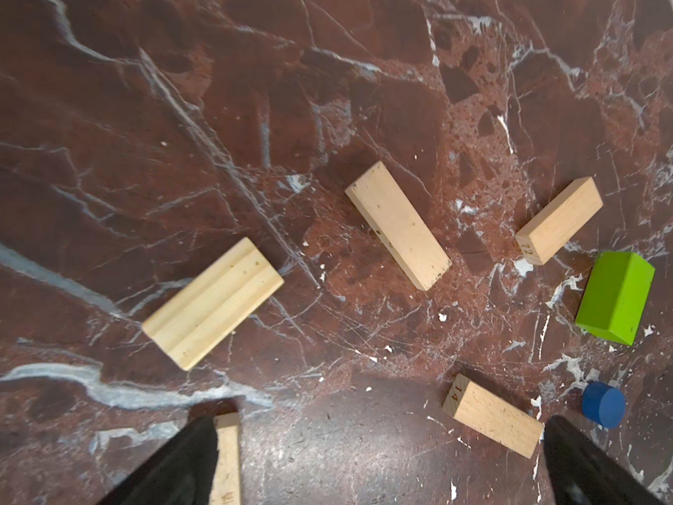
Query: Actual length of the lime-green block near (622, 273), please. Use centimetres. A rough figure will do.
Result: 7 cm
Query: Which of these two is further from the camera: the lime-green block near (622, 273), the grooved pale block near (471, 404)?
Result: the lime-green block
